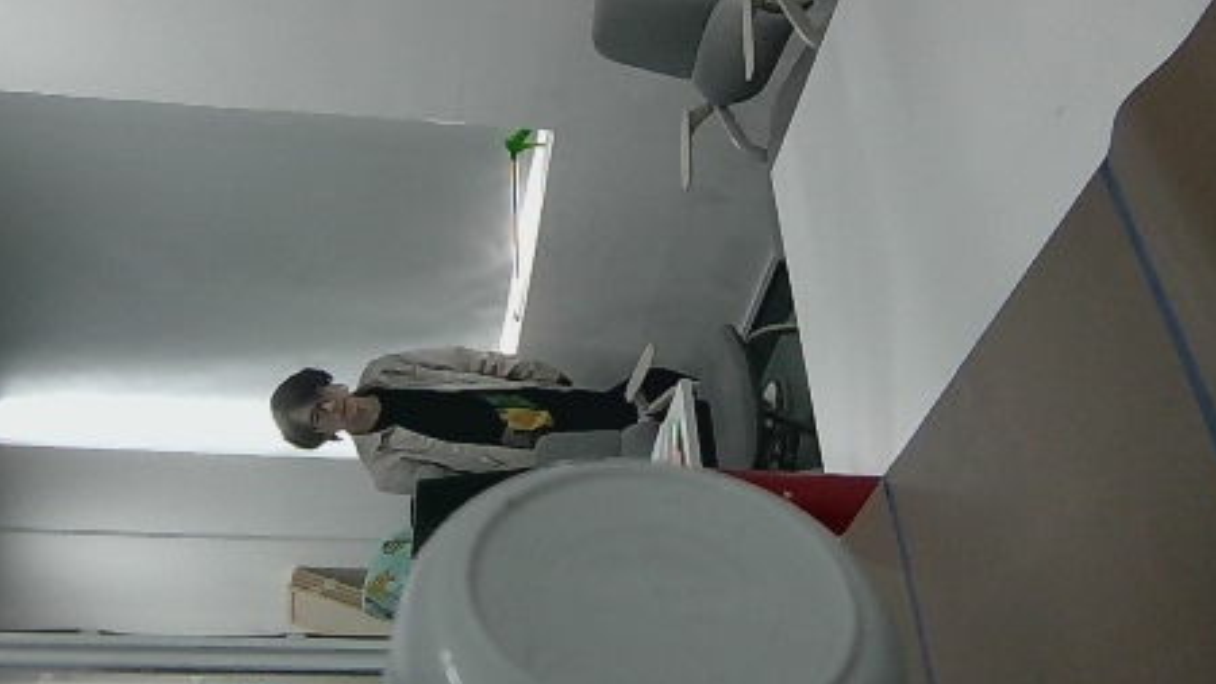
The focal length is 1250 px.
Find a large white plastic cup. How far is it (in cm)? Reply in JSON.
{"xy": [639, 652], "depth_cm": 13.1}
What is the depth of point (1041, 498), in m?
0.80
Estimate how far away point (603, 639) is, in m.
0.13
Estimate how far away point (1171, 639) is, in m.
0.66
